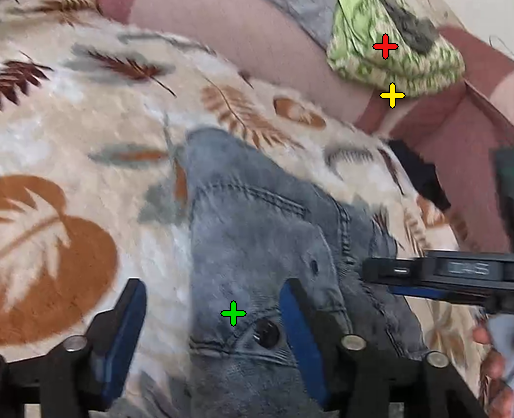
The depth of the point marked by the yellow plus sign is 76.8 centimetres.
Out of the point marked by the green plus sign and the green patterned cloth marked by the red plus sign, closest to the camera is the point marked by the green plus sign.
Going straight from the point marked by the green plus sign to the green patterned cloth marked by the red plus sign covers 63.1 centimetres.
